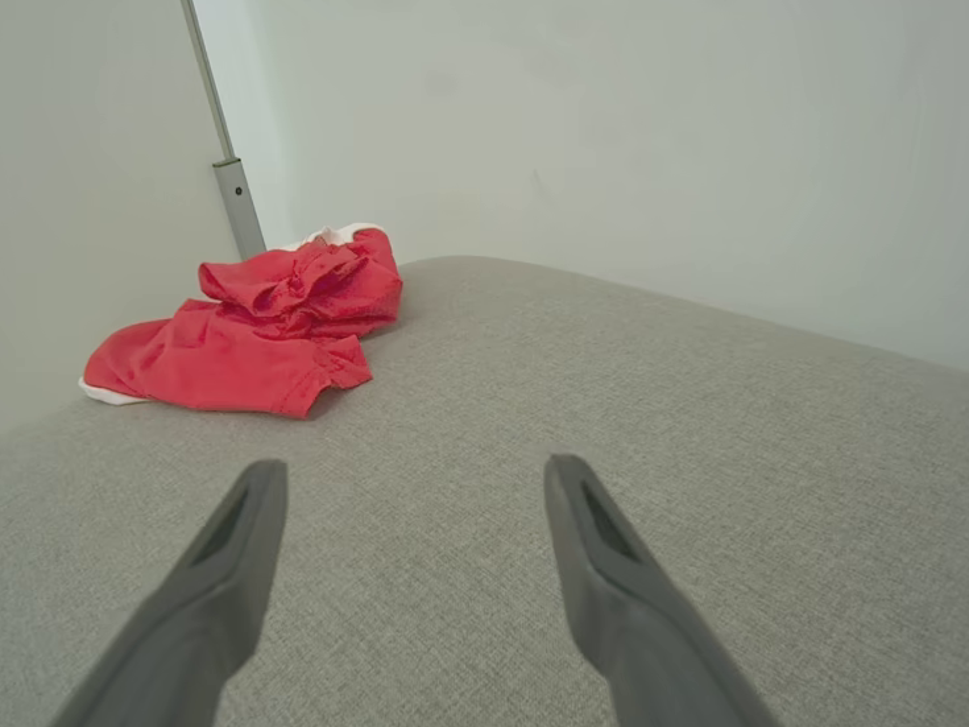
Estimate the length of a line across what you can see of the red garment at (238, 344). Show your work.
Real size ~ 22.2 cm
Endpoints: (82, 388), (398, 300)
Size in the image = sqrt((398 - 82)**2 + (388 - 300)**2) = 328 px
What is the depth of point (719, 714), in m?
0.07
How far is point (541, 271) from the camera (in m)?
0.48
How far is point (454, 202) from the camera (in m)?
0.77
